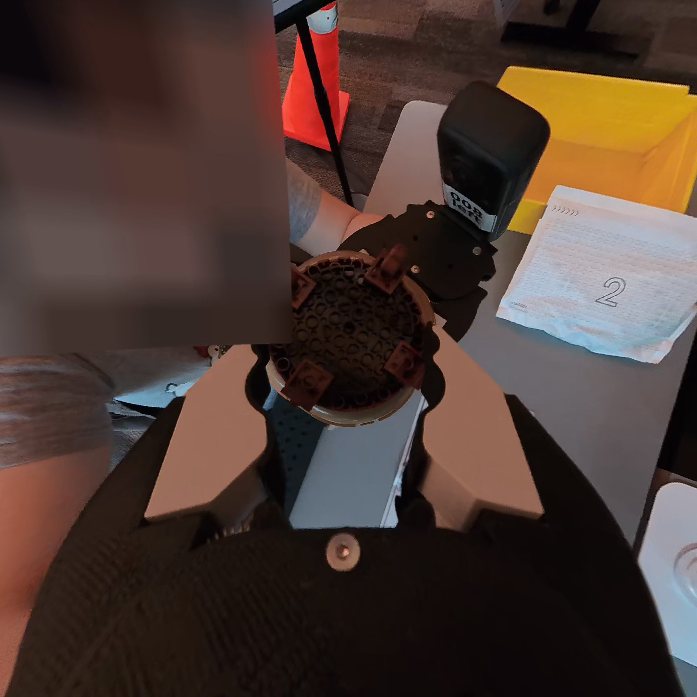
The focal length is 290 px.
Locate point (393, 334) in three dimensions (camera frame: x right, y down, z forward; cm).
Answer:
(2.2, -0.7, 14.3)

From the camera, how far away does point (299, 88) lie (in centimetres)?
125.2

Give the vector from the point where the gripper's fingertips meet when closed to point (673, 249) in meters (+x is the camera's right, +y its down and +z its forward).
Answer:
(0.437, -0.120, 0.239)

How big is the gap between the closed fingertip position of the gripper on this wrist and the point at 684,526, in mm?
615

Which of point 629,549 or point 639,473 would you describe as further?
point 639,473

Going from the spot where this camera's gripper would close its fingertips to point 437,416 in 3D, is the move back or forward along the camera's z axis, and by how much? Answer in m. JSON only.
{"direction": "back", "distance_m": 0.071}

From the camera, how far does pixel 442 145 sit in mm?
136

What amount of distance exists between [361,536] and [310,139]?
1.637 metres

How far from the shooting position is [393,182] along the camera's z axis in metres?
0.575

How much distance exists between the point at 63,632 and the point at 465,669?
59mm

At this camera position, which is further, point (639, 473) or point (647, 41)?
point (647, 41)

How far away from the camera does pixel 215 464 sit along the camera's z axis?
0.069 metres

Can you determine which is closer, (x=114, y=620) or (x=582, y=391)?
(x=114, y=620)

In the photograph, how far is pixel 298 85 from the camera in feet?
4.104

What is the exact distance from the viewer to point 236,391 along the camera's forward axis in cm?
9.1

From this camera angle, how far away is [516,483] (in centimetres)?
6.5

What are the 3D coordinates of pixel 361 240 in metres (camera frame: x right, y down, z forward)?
(0.009, -0.075, 0.205)

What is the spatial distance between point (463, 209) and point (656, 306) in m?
0.431

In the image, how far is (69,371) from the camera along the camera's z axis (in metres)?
0.285

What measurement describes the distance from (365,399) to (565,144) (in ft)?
2.201

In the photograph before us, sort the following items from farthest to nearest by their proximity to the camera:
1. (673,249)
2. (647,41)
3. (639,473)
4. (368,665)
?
(647,41), (639,473), (673,249), (368,665)

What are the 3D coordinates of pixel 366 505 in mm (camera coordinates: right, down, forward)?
(31, 269, 500)

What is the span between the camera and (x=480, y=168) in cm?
13.0

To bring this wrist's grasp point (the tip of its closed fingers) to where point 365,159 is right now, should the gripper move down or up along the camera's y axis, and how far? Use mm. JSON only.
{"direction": "up", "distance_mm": 882}

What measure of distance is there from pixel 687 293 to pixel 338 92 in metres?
1.406

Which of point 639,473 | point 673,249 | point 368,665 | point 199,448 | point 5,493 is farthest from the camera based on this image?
point 639,473

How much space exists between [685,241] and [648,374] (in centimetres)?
19.7
